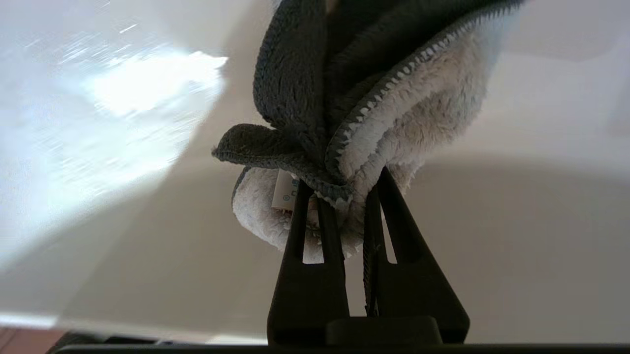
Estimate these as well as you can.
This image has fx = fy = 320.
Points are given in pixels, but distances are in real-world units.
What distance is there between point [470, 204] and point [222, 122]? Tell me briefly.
The distance from point [470, 204] to point [222, 122] is 0.172 metres.

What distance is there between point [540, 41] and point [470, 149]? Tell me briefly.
The distance from point [540, 41] to point [470, 149] is 0.069 metres.

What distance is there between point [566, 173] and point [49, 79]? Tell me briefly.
The distance from point [566, 173] to point [49, 79] is 0.327 metres.

